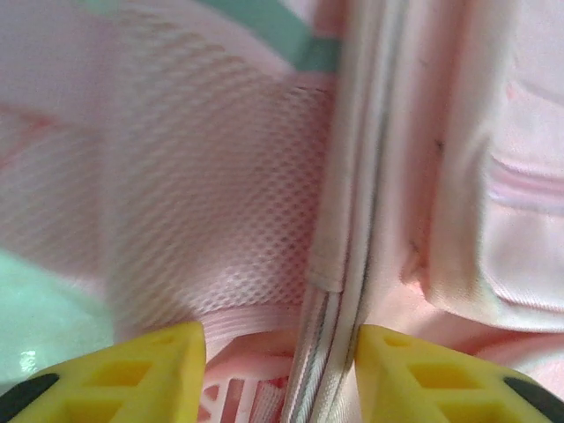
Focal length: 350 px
Prompt: Depth reading at the spot at x=317, y=216? In mm, please. Number only.
Response: 95

Prompt: How far from the camera would you say the spot at x=319, y=306 is? In mm, please. Number only.
Response: 91

Prompt: Tell me the distance from the viewpoint to the spot at x=231, y=281. In mm, please. Number only.
Response: 94

Prompt: Less than 200 mm from the camera: is that where the spot at x=504, y=124 is? Return a boolean.
Response: true

